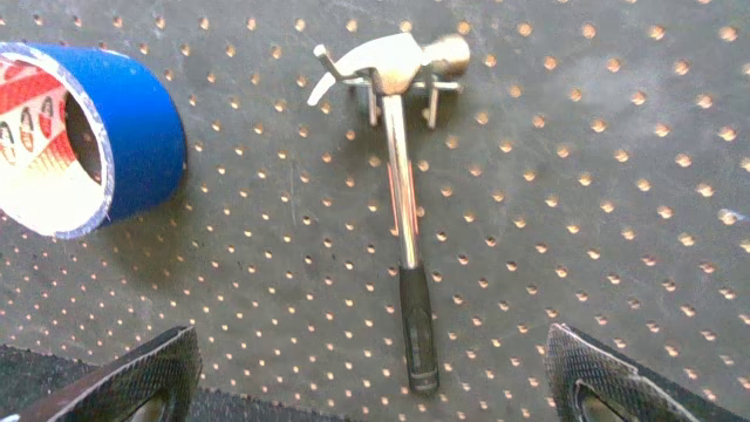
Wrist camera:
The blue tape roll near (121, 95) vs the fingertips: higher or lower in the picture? higher
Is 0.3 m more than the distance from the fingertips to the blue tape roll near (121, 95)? yes
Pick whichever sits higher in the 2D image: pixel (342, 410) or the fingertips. the fingertips
